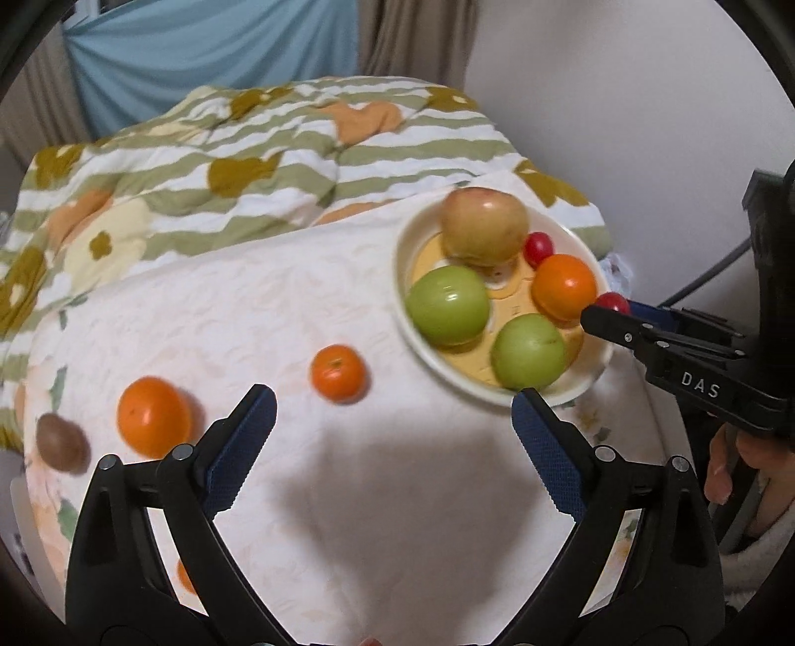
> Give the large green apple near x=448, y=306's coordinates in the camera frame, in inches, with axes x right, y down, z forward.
(1.2, 0.0, 7.3)
